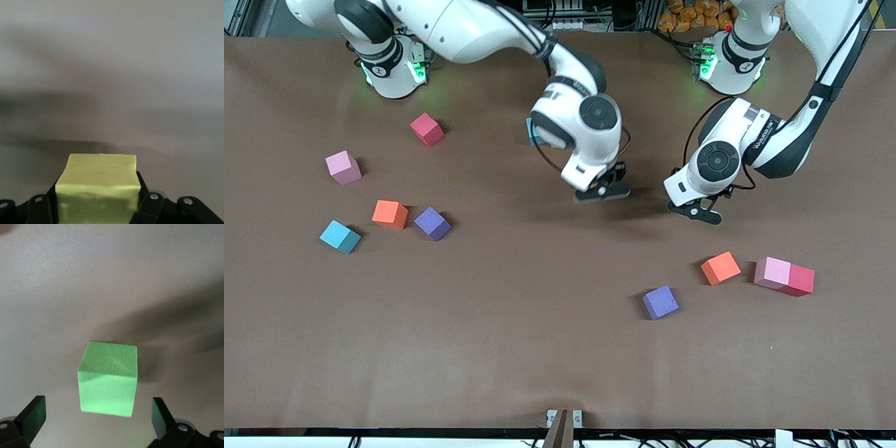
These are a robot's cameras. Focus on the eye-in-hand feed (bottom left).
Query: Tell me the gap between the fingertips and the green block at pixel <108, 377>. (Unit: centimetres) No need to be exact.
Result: 3 centimetres
